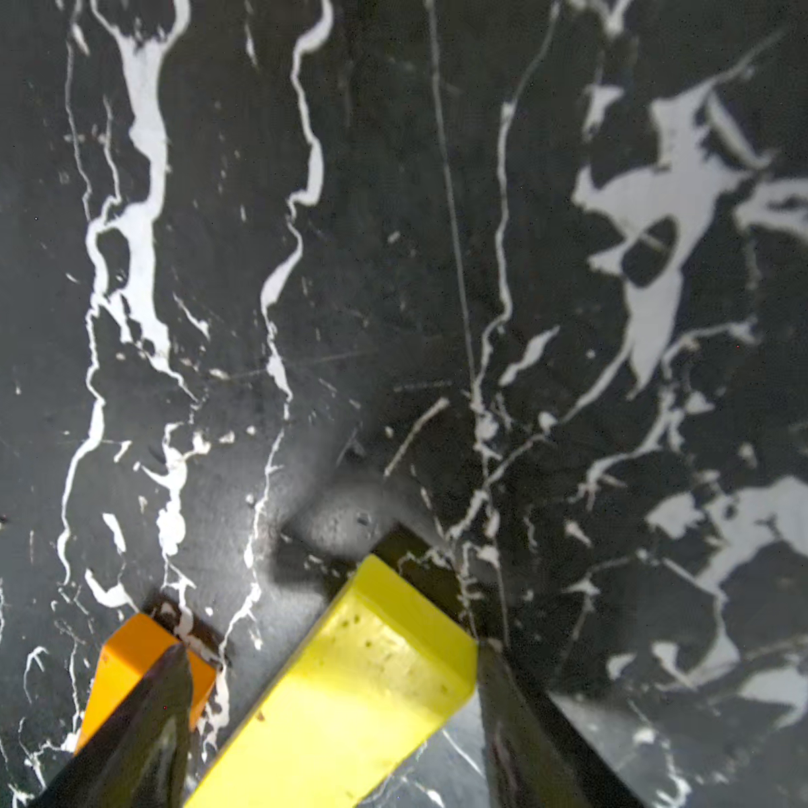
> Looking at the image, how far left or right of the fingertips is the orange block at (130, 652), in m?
Left: 0.055 m
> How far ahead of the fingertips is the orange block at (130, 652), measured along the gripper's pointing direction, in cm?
1.6 cm
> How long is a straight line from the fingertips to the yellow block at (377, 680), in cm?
0.8 cm
